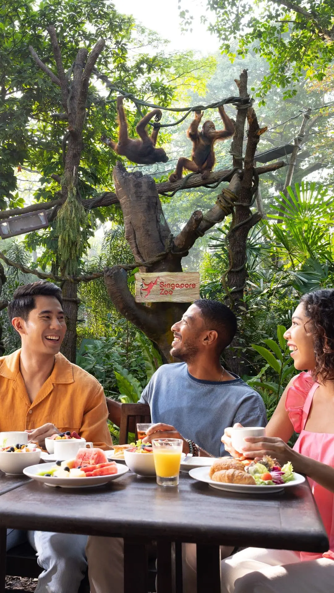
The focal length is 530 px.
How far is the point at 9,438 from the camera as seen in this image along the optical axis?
1707 millimetres

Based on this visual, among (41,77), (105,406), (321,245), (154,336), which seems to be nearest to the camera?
(105,406)

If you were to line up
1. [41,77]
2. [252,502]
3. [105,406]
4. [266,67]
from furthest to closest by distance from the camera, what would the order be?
[266,67] > [41,77] > [105,406] > [252,502]

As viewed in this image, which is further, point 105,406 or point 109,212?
point 109,212

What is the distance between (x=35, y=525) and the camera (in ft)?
3.76

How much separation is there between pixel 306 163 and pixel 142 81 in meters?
18.8

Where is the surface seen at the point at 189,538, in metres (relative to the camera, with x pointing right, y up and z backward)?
(0.04, -0.49, -1.07)

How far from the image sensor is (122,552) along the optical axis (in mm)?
1689

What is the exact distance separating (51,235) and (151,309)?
7.89 ft

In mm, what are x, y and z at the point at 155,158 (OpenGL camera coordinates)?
(-116, 1382, -5355)

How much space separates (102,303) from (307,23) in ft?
17.9

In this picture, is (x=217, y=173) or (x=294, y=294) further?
(x=294, y=294)

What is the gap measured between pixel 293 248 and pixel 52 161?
388cm

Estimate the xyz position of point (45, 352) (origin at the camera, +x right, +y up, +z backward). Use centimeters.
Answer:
(-55, -25, -239)

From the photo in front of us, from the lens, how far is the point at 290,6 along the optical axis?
8.55 m

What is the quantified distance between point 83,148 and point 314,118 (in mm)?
19183

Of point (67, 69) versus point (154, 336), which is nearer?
point (154, 336)

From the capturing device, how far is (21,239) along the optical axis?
125ft

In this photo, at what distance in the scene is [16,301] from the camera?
99.7 inches

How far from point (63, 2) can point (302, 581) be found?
7796 millimetres

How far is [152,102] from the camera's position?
346 inches

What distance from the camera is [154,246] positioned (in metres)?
4.39

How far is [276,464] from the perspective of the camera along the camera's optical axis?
59.1 inches
